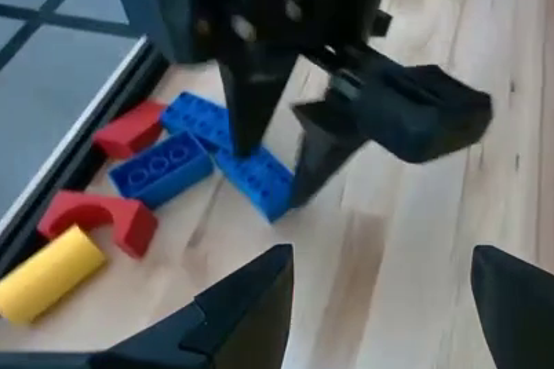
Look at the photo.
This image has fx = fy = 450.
Q: Can you see if the red arch block @ (86,209) is left of the fingertips?
A. Yes
B. No
A: A
Q: wrist cam: the yellow cylinder above or below the jaws' center line, how far
A. down 96 mm
B. up 96 mm
A: A
Q: Please say if the yellow cylinder is on the left or right of the tool.
A. right
B. left
A: B
Q: From the fingertips, how far forward (along the gripper axis) is the red arch block @ (86,209)?
A. 173 mm
B. 30 mm
C. 53 mm
D. 96 mm
A: A
Q: Looking at this frame, should the TCP go left to align with the small blue block @ (171,165)?
A. No
B. Yes
A: B
Q: tcp to the small blue block @ (171,165) along the approach axis, how far
A. 209 mm
B. 132 mm
A: A
